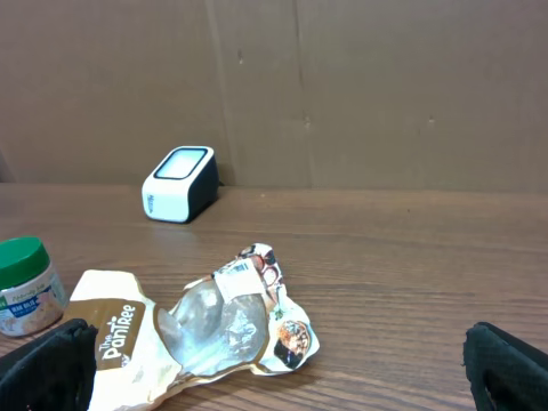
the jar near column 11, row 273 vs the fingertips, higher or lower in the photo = higher
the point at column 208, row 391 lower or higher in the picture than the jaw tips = lower
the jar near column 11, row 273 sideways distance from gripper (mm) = left 267
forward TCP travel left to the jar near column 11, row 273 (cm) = 21.8
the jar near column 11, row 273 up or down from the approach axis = down
